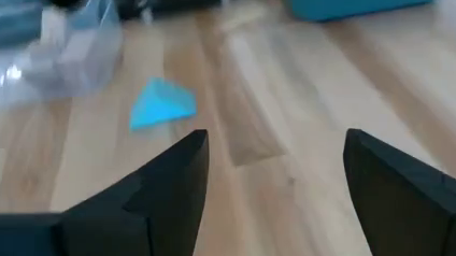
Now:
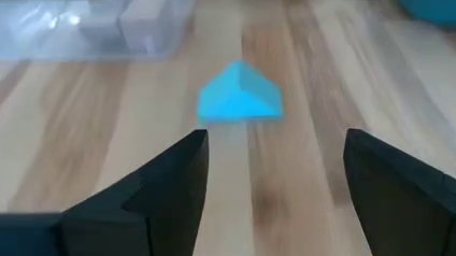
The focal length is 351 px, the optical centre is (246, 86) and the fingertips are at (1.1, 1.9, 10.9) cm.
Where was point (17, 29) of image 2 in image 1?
out of view
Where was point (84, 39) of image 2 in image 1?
[29, 86]
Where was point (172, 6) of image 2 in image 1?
[101, 45]
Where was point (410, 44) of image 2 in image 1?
[296, 40]
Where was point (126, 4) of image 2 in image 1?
[61, 50]
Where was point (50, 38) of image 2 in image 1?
out of view
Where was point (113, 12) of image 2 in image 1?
[50, 58]
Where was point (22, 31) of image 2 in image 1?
out of view
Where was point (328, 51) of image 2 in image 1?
[233, 57]
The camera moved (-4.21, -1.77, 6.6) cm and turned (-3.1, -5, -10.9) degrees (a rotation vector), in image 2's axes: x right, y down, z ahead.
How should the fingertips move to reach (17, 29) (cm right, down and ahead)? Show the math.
In image 1: out of view, so can't triangulate
Estimated depth ≈ 28.0 cm
Right of the camera ≈ -18.5 cm
Down from the camera ≈ -4.6 cm
Offset = (right, down, depth) - fingertips = (-18.5, -4.6, 28.0) - (1.1, 1.9, 10.9) = (-19.6, -6.5, 17.1) cm
Would closing now pinch that exact spot? no
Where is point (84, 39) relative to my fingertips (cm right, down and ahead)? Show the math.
In image 1: (29, 86)
Lens distortion: small, but the parallax is too slight for a reliable depth
Estimated depth ≈ 28.5 cm
Right of the camera = (x - centre x) * depth / focal length = (84 - 246) * 28.5 / 351 = -13.2 cm
Down from the camera = (y - centre y) * depth / focal length = (39 - 86) * 28.5 / 351 = -3.8 cm
Offset = (right, down, depth) - fingertips = (-13.2, -3.8, 28.5) - (1.1, 1.9, 10.9) = (-14.3, -5.7, 17.6) cm
Would closing now pinch that exact spot? no
